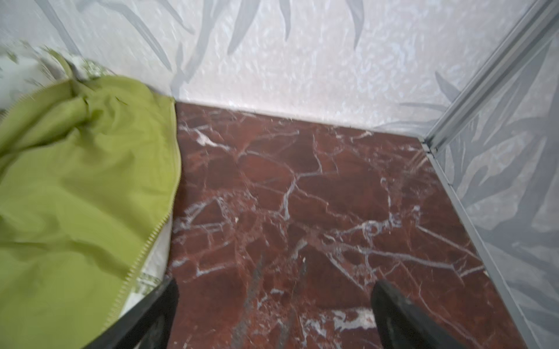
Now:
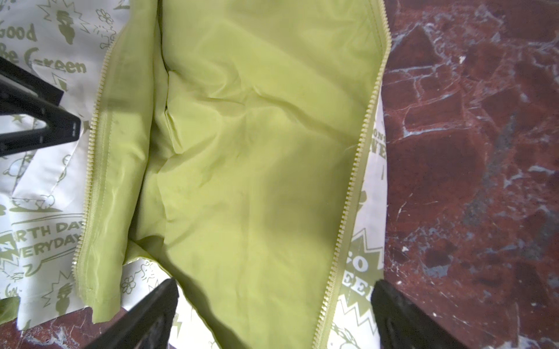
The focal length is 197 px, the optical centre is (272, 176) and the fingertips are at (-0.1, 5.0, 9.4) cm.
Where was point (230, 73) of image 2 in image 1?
[45, 222]
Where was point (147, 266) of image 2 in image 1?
out of view
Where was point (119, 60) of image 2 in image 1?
out of view
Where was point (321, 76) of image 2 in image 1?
[127, 228]
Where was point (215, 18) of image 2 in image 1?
[45, 185]
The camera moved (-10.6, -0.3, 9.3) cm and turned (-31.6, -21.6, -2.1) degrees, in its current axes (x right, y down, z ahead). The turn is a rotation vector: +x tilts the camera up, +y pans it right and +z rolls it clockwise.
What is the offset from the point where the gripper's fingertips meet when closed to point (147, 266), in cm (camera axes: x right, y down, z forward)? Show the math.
In image 1: out of view, so can't triangulate
Estimated depth ≈ 18.3 cm
Right of the camera ≈ -11.6 cm
Down from the camera ≈ 7.9 cm
From the fingertips = (right, down, depth) − fingertips = (-11.6, 7.9, 18.3) − (-0.1, 5.0, 9.4) = (-11.5, 2.9, 8.9) cm
Between the fingers? no
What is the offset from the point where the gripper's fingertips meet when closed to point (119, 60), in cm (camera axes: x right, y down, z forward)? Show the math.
In image 1: out of view, so can't triangulate
Estimated depth ≈ 18.3 cm
Right of the camera ≈ -14.2 cm
Down from the camera ≈ -10.1 cm
From the fingertips = (right, down, depth) − fingertips = (-14.2, -10.1, 18.3) − (-0.1, 5.0, 9.4) = (-14.1, -15.1, 8.9) cm
Between the fingers? no
